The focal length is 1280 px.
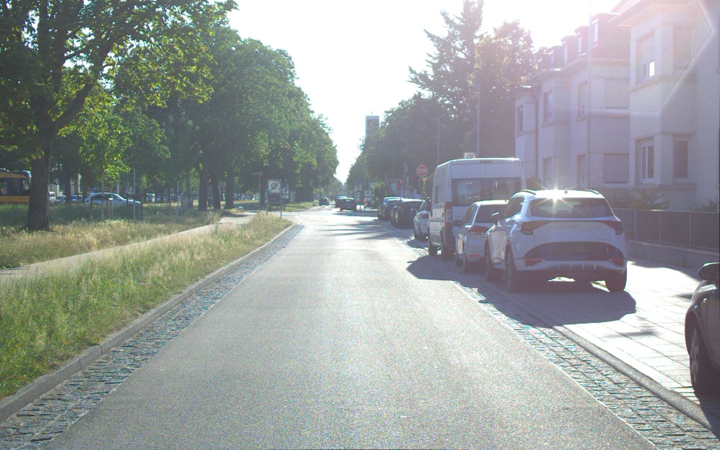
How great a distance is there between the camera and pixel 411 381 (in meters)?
10.7

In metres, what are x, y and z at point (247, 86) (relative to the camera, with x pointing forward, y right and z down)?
(71.85, -6.15, -7.46)

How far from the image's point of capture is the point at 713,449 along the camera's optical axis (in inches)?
325

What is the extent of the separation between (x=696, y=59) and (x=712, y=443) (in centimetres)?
2959

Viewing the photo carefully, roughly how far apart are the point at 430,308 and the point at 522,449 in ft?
31.7

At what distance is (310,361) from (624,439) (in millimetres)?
3997

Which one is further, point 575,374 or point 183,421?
point 575,374

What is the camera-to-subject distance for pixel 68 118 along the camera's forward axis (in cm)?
3499

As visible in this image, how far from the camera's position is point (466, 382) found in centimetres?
1081

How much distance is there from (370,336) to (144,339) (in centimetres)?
250

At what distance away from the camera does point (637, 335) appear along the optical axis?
1430 cm

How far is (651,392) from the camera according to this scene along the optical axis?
1065 centimetres

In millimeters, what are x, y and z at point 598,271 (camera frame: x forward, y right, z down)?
(19907, 3733, 783)

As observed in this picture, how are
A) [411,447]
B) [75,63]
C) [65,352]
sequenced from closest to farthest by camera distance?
1. [411,447]
2. [65,352]
3. [75,63]

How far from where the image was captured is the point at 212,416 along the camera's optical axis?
8.96 metres

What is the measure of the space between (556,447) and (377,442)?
1.12 meters

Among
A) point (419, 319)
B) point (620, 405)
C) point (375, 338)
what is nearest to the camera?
point (620, 405)

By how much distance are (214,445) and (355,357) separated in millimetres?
4397

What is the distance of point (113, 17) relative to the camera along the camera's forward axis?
30.6 m

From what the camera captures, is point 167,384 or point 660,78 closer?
point 167,384

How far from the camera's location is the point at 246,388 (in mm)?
10329

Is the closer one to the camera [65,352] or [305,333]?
[65,352]

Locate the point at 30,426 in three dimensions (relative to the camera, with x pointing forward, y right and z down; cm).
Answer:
(874, -223, 140)
